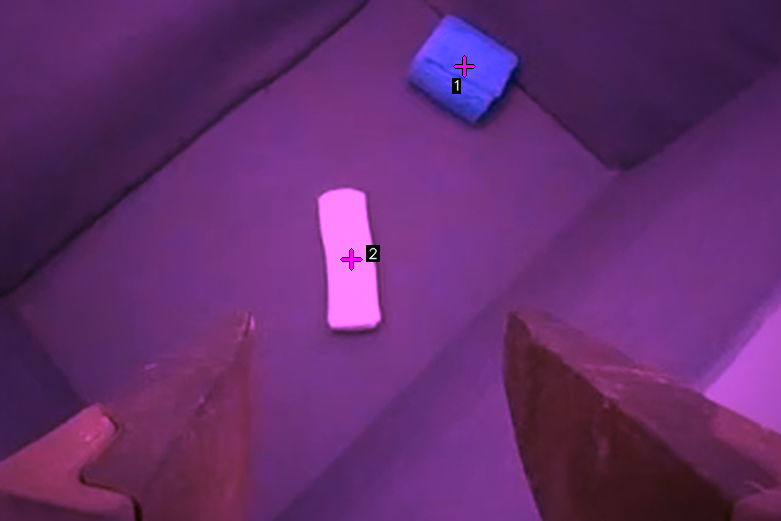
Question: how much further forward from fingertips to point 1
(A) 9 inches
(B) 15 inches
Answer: B

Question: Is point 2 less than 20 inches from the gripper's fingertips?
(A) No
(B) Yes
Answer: B

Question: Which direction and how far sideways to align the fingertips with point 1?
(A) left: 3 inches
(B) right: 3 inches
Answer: B

